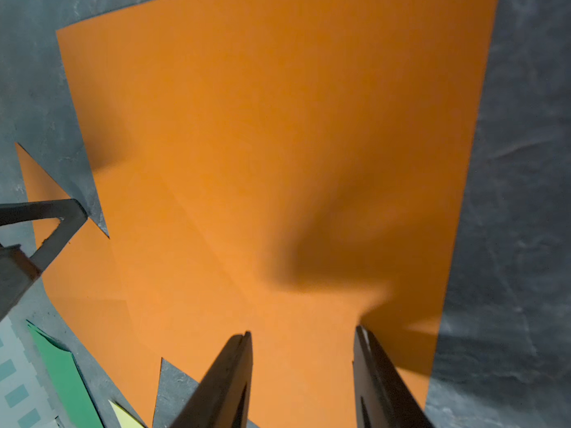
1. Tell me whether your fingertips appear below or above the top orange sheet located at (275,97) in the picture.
below
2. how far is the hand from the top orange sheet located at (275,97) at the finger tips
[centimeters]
8.2
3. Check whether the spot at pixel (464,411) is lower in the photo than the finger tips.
yes
